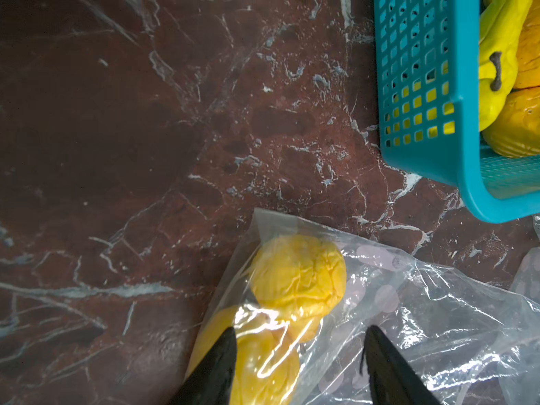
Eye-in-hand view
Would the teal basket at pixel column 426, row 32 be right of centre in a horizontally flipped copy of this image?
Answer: No.
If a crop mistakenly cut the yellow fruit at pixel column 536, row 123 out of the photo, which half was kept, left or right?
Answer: Left.
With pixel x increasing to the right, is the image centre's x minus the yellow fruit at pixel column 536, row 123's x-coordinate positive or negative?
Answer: Negative.
